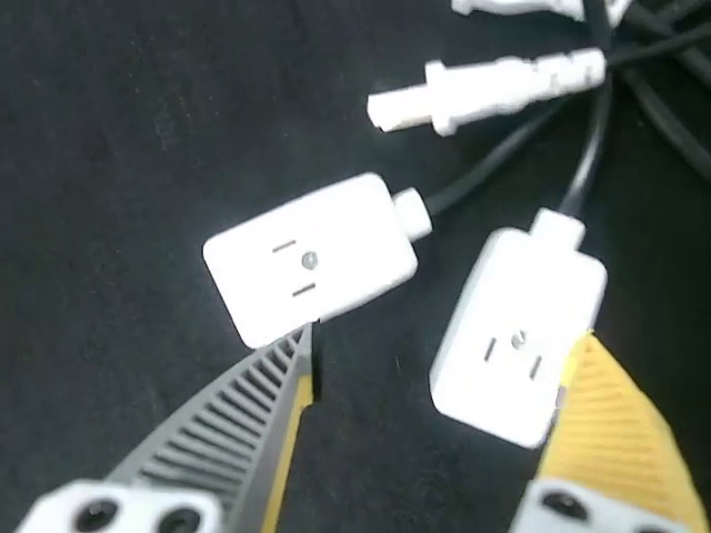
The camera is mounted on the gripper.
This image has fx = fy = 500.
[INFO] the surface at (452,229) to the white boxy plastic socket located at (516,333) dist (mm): 33
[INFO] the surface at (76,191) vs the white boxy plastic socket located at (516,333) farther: surface at (76,191)
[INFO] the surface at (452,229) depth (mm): 140
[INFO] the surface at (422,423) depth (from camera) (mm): 150
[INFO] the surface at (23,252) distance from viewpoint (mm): 154
